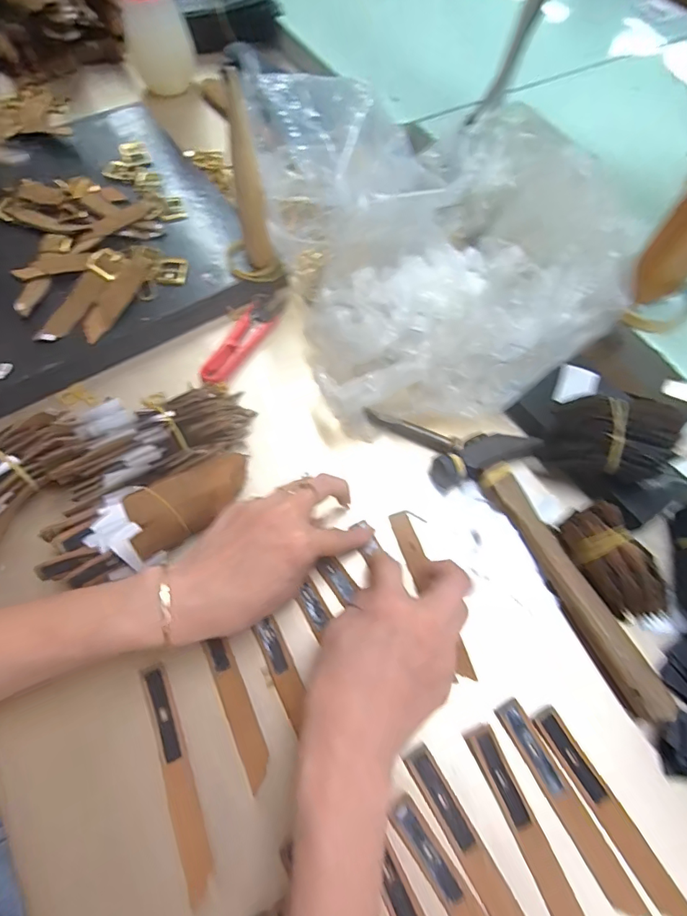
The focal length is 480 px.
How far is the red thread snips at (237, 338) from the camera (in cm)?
43.0
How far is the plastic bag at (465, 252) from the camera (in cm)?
41.4
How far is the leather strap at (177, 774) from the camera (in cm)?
28.9
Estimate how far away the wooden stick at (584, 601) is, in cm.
33.7
